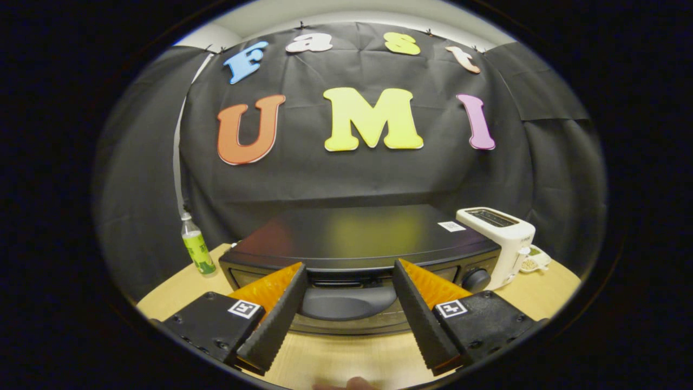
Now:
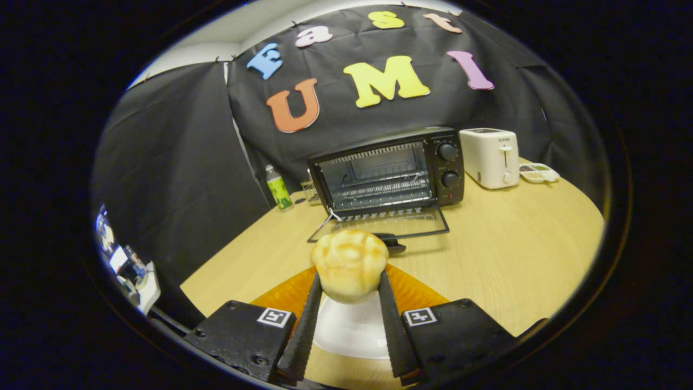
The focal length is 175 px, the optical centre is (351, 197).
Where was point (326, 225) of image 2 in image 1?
hidden
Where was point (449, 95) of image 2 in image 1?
[444, 152]
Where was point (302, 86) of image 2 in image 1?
[266, 103]
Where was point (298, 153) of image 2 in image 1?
[233, 196]
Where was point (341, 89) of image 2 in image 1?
[311, 118]
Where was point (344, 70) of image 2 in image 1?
[325, 93]
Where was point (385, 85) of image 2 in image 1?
[370, 126]
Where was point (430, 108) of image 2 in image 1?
[417, 168]
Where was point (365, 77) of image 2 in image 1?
[348, 109]
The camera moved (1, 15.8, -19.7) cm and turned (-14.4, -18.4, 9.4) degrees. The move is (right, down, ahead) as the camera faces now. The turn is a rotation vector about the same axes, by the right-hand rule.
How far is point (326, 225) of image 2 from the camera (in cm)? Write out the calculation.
In image 1: hidden, so can't triangulate
Depth by eye ≈ 44.6 cm
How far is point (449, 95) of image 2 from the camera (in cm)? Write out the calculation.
In image 1: (444, 152)
Lens distortion: too large to triangulate
Depth by eye ≈ 54.6 cm
